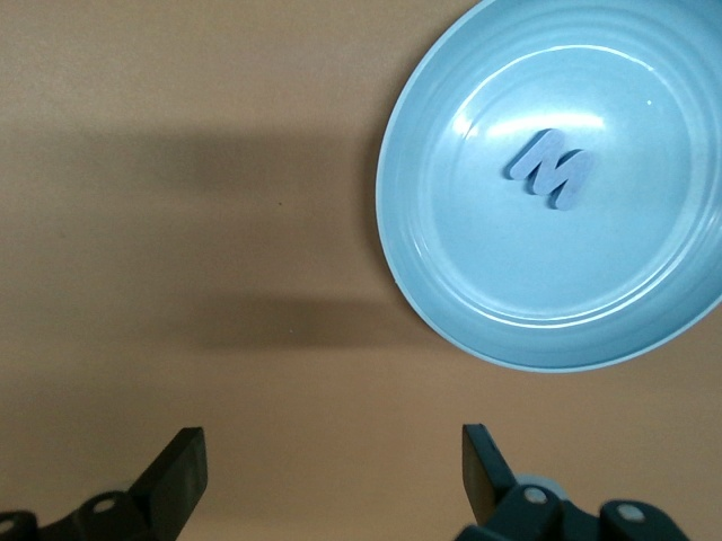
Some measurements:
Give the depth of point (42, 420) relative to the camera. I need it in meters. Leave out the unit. 0.289
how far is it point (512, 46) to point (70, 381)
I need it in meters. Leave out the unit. 0.323
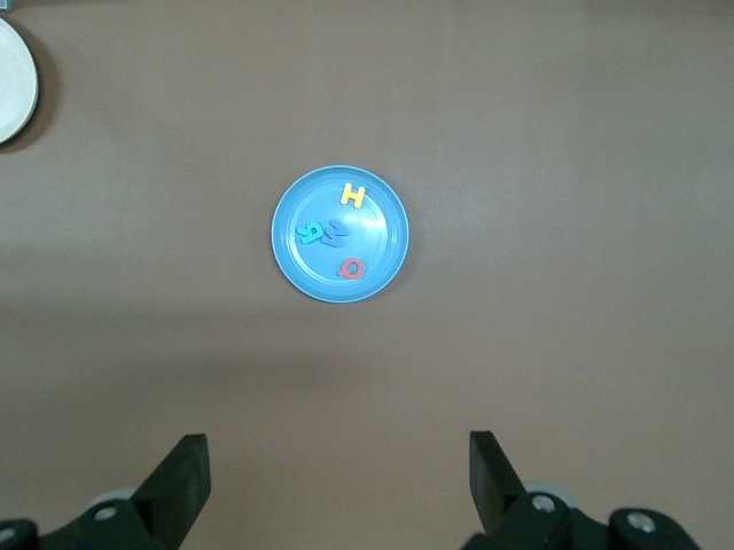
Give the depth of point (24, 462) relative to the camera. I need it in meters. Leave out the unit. 0.684
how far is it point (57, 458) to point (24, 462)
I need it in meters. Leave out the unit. 0.051
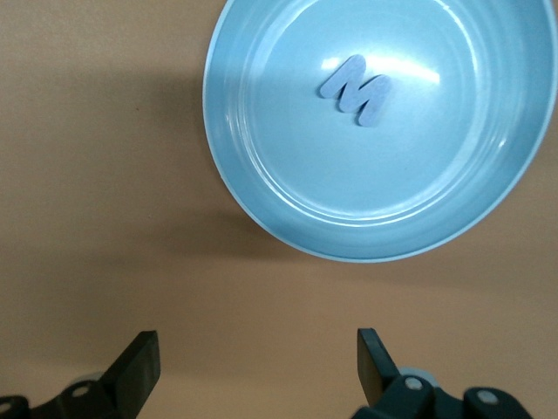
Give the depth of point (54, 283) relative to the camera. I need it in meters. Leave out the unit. 0.281
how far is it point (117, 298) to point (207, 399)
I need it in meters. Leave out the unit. 0.131
